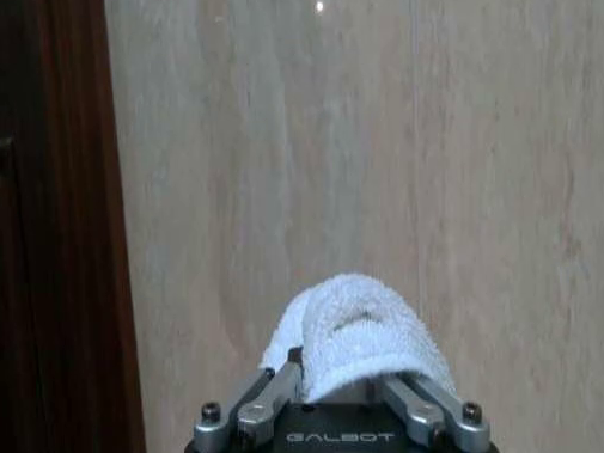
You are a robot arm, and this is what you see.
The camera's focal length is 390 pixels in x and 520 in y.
1. Looking at this photo, what's the depth of the towel @ (x=353, y=347)? Answer in a sentence.
The z-distance from the camera to the towel @ (x=353, y=347) is 6.3 inches.
2. How far does the beige tiled wall @ (x=459, y=154) lie from the point of view of this shot? Answer in a sentence.
The range from the camera to the beige tiled wall @ (x=459, y=154) is 10.8 inches.
3. Distance of pixel (x=488, y=89) from the lens? Answer in a sentence.
Relative to the camera, pixel (x=488, y=89) sits at a depth of 10.6 inches.
4. How much distance separates the camera from pixel (x=146, y=261)? Answer in a sentence.
Pixel (x=146, y=261) lies at roughly 12.5 inches from the camera.
